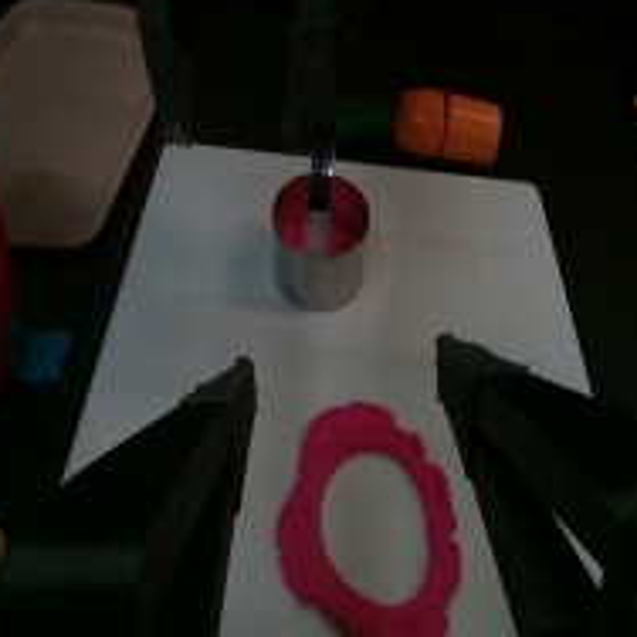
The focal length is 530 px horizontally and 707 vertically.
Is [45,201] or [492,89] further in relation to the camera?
[492,89]

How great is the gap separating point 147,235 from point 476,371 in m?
0.253

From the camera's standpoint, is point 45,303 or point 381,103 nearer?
point 45,303

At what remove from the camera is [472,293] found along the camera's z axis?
1.032ft

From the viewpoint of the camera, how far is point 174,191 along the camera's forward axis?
34.5cm

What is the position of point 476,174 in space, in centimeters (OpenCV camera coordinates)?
(11.2, -7.7, 37.1)

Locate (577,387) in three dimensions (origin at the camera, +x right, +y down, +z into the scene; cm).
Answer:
(14.1, 2.8, 28.5)

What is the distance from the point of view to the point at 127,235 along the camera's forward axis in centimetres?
32.3

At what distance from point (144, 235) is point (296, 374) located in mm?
120

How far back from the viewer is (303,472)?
0.822 ft

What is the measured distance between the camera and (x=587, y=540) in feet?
0.259

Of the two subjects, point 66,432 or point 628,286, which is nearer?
point 66,432

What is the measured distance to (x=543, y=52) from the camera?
1.524 ft

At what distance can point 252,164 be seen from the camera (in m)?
0.362

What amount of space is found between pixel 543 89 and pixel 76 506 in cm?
44.8

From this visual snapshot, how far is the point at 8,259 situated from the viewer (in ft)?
0.820

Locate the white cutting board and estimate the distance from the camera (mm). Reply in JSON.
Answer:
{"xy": [462, 276], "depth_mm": 322}

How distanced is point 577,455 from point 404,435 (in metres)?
0.182
